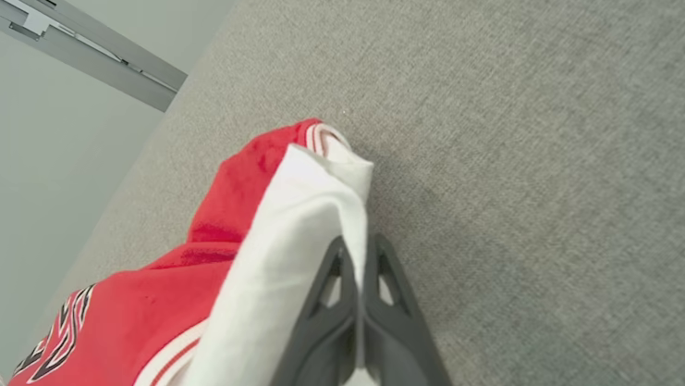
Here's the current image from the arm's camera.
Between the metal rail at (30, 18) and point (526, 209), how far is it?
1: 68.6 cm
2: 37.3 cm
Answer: 1: 68.6 cm
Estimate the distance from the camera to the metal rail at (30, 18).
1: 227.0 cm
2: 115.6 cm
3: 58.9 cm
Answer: 3: 58.9 cm
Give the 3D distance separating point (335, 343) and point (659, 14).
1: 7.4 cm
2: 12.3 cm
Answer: 2: 12.3 cm
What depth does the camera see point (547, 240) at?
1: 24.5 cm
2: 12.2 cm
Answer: 2: 12.2 cm
